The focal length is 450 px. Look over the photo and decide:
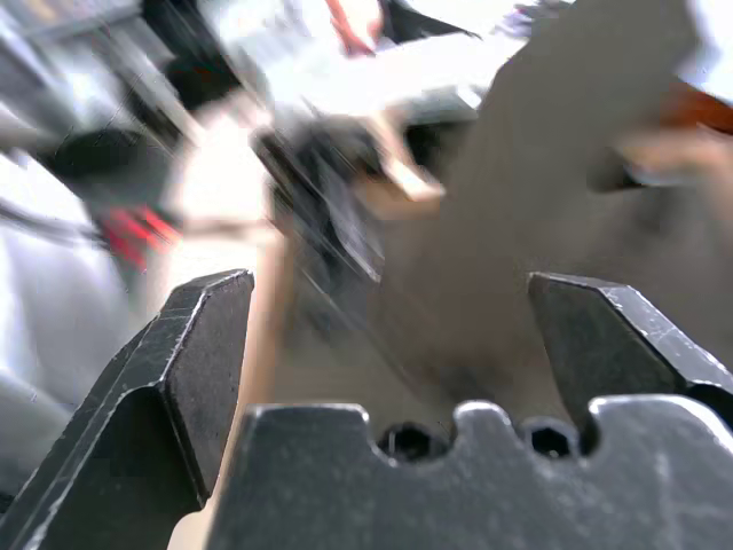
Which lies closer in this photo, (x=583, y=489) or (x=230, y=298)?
(x=583, y=489)

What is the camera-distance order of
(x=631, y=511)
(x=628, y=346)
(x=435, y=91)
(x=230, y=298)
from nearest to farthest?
(x=631, y=511), (x=628, y=346), (x=230, y=298), (x=435, y=91)

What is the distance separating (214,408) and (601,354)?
0.066 m

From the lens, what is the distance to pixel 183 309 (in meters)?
0.074

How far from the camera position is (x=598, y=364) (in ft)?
0.252

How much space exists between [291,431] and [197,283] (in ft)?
0.146

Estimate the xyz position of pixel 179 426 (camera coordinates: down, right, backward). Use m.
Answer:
(0.022, -0.026, -0.064)

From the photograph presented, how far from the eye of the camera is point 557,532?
0.041 meters

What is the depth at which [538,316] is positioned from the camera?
0.102 meters

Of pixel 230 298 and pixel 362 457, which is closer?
pixel 362 457

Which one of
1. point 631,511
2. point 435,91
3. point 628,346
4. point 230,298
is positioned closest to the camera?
point 631,511

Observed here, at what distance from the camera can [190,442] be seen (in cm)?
6.6

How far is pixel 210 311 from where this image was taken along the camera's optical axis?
7.9 centimetres

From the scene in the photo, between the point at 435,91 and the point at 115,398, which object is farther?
the point at 435,91

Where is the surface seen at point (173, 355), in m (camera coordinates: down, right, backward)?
(0.012, -0.027, -0.064)

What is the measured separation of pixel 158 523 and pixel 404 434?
3.8 centimetres

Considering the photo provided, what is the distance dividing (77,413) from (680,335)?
88 mm

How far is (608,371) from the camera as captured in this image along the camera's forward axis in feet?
0.242

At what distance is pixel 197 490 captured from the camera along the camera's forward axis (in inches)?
2.75

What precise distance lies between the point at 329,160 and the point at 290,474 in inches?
6.76

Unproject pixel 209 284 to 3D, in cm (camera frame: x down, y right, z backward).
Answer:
(0.2, -2.8, -8.4)

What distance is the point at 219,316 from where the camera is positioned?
8.3 centimetres
